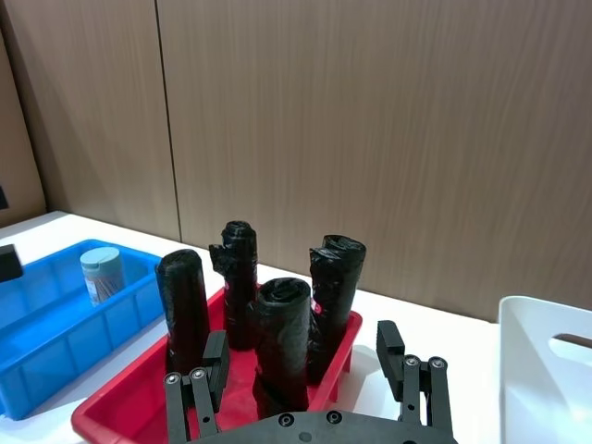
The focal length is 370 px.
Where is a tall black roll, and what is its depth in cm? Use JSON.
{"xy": [282, 304], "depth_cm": 27.7}
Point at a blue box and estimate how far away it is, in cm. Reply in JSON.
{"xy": [54, 301], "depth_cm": 52.5}
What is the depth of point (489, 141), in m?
0.447
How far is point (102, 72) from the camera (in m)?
0.670
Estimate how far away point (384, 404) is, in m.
0.390
